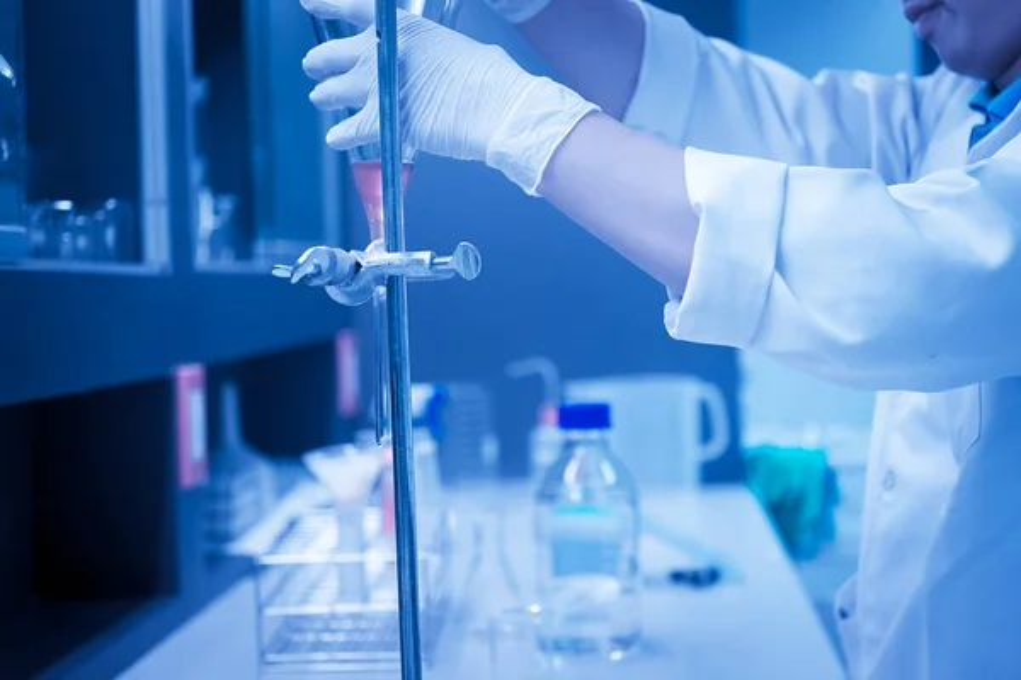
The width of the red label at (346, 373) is 3cm.
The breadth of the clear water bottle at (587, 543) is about 8cm.
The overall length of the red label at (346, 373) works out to 12cm.
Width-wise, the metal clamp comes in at 3cm.
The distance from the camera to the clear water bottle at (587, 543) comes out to 142cm.
